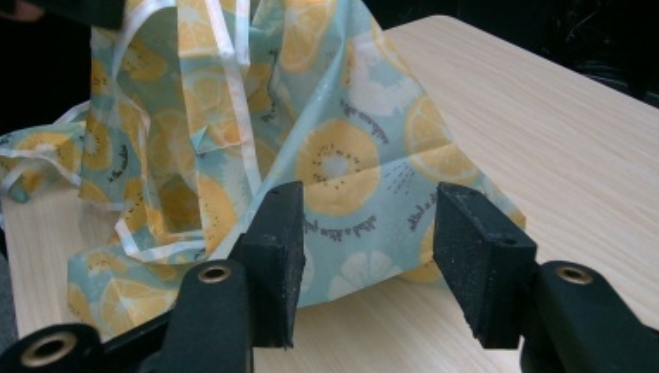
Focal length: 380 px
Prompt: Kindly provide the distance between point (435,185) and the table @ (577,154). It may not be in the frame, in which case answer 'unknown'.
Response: 24.5 centimeters

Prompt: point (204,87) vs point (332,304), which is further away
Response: point (332,304)

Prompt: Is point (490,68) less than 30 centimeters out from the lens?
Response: no

